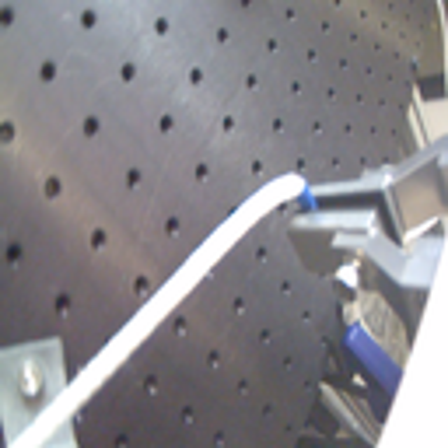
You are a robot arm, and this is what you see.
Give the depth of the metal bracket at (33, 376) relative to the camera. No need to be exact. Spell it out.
twelve centimetres

